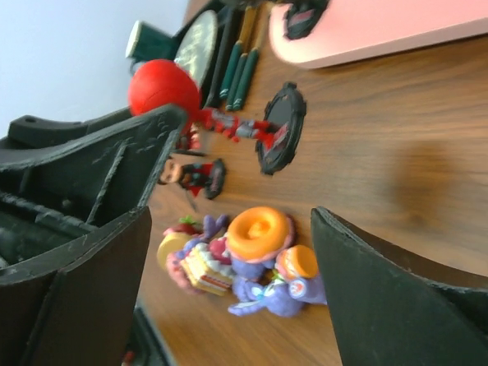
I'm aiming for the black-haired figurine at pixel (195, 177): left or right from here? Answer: left
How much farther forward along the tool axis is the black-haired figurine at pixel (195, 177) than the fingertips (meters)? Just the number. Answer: 0.190
